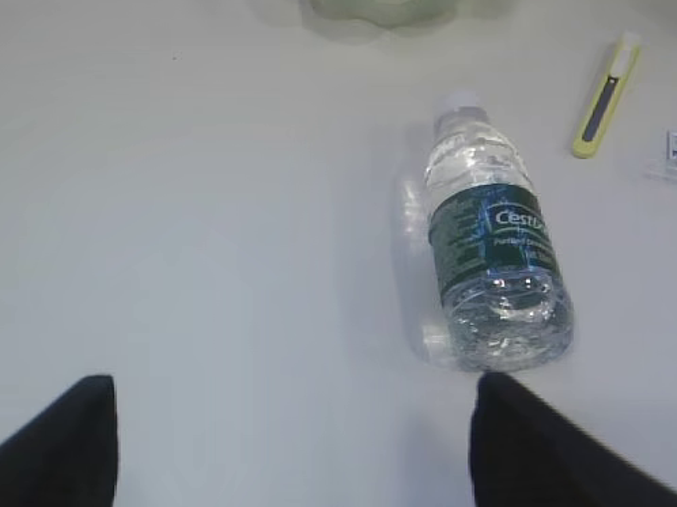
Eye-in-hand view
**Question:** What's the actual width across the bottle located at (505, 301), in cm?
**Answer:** roughly 5.8 centimeters

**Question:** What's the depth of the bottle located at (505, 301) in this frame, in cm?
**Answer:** 32.3 centimeters or so.

